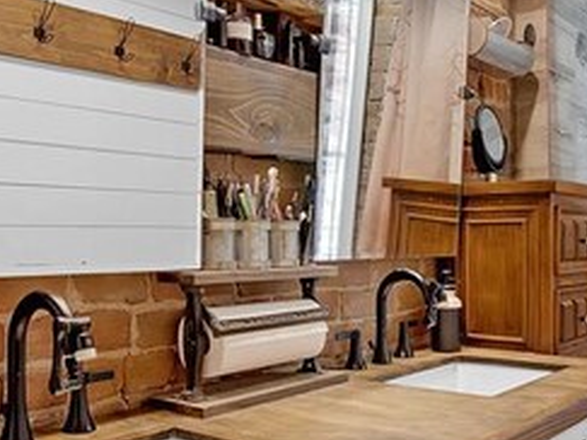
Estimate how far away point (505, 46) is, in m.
2.455
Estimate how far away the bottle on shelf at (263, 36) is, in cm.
162.2
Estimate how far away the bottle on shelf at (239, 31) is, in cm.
155.0
